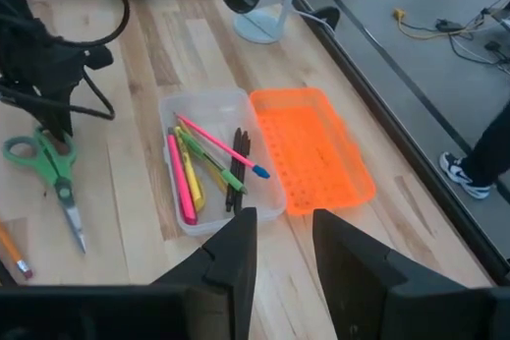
Would pushing the orange lid near 314,151 to the left, as seen from the camera, move it toward the green-handled scissors near 52,163?
yes
To swap the orange lid near 314,151 and the green-handled scissors near 52,163, which way should someone at the camera slide the orange lid near 314,151, left or right?
left
